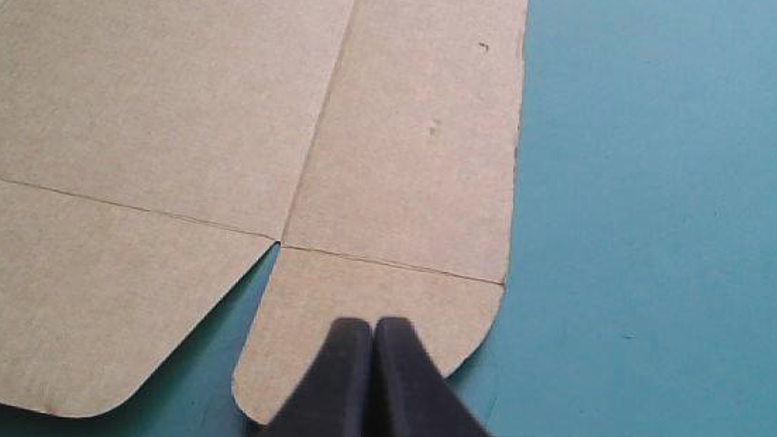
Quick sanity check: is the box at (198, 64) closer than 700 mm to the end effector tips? yes
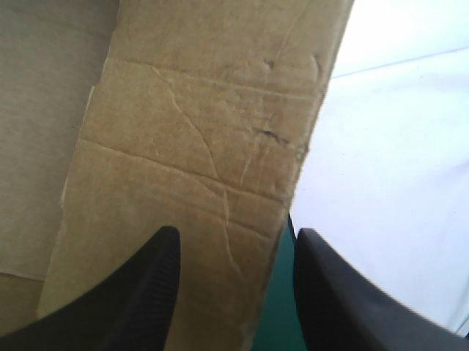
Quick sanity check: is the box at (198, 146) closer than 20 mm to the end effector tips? no
